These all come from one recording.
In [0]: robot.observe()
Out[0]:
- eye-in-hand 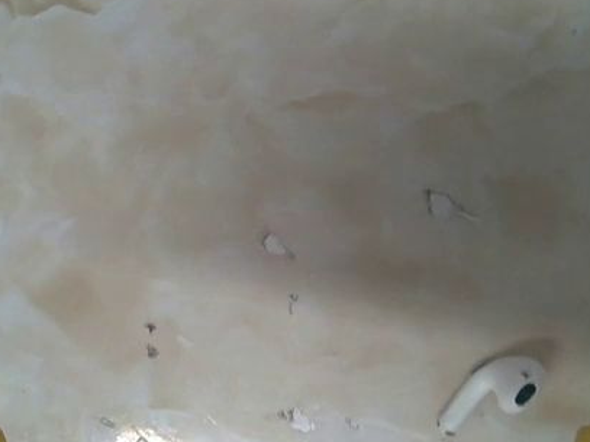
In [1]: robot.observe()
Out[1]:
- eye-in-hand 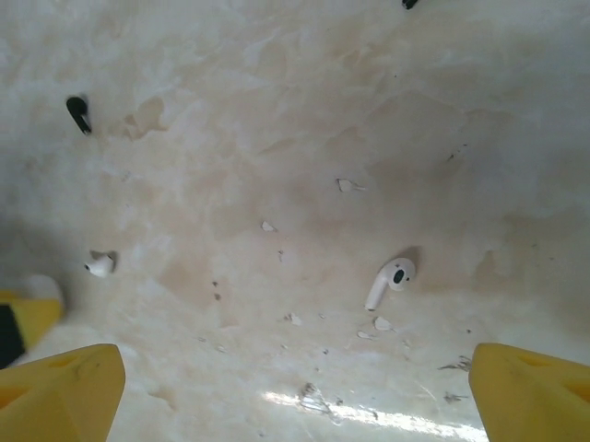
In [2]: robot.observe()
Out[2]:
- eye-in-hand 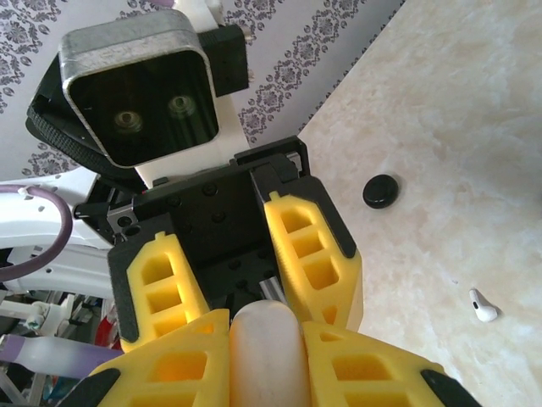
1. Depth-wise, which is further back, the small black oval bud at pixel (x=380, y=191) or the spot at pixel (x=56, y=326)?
The farther one is the spot at pixel (x=56, y=326).
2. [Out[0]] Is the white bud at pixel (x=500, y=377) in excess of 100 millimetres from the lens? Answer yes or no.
yes
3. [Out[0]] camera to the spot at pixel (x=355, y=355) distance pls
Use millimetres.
The depth is 171 millimetres.
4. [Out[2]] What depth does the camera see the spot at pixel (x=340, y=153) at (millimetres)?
568 millimetres from the camera.
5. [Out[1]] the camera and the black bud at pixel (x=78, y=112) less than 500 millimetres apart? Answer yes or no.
yes
